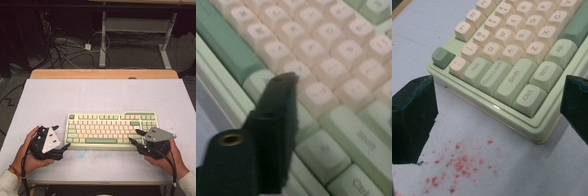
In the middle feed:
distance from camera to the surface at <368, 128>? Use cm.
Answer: About 13.6 centimeters.
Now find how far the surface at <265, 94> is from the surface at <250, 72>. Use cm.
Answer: About 6.9 centimeters.
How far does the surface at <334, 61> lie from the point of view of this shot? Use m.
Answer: About 0.161 meters.
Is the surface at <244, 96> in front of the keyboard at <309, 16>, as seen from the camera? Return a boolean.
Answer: True
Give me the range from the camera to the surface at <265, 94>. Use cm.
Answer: About 8.8 centimeters.
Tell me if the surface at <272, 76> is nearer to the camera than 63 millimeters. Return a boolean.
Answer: False
